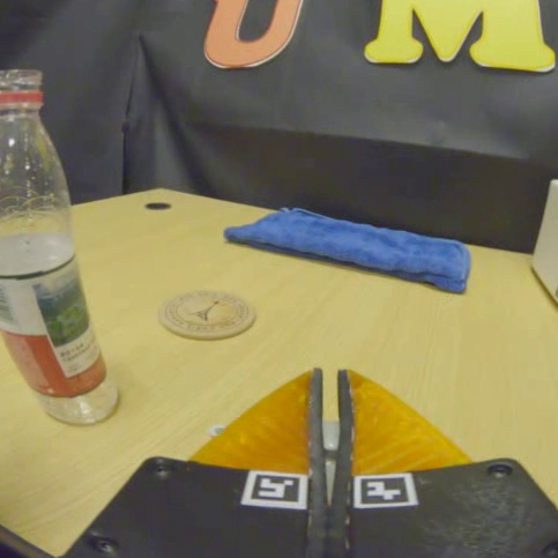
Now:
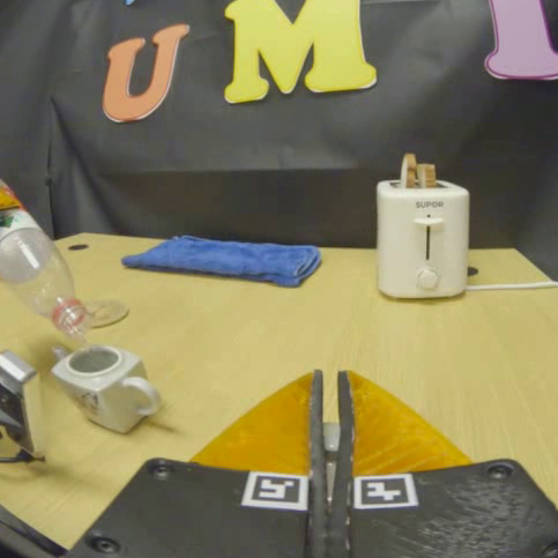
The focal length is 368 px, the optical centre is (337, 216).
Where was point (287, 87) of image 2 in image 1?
[446, 54]
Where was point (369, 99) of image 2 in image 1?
[542, 86]
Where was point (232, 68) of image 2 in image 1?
[377, 24]
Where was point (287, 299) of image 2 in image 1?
[455, 308]
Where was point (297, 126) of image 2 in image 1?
[454, 100]
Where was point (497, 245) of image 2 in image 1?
out of view
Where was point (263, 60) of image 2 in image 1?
[419, 20]
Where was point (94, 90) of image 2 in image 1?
[194, 32]
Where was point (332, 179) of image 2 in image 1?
[489, 167]
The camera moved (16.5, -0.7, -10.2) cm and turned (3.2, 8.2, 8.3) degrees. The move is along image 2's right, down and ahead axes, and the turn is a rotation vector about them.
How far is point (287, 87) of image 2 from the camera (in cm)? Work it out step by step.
Same point in image 1: (446, 54)
Lens distortion: too large to triangulate
Depth ≈ 70.1 cm
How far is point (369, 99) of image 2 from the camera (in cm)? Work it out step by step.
Same point in image 1: (542, 86)
Lens distortion: too large to triangulate
Depth ≈ 64.2 cm
